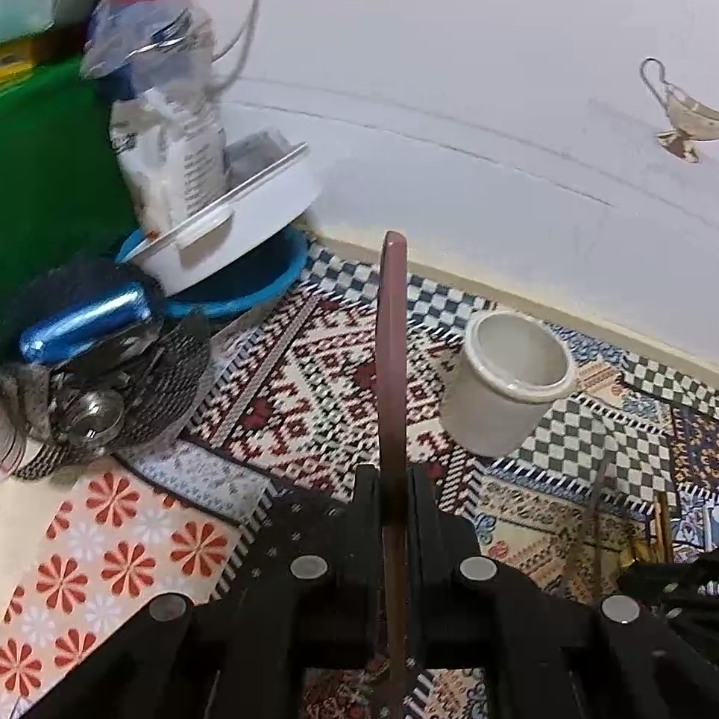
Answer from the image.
<question>A hand reaching in from which edge of the photo is less likely to knock the blue bowl seen at column 245, row 286, right or left?
A: left B: right</question>
<answer>B: right</answer>
<question>Suppose the arm on whichever side of the frame is closer handles the blue bowl seen at column 245, row 286. Is that the right-side arm?
A: yes B: no</question>
<answer>B: no</answer>
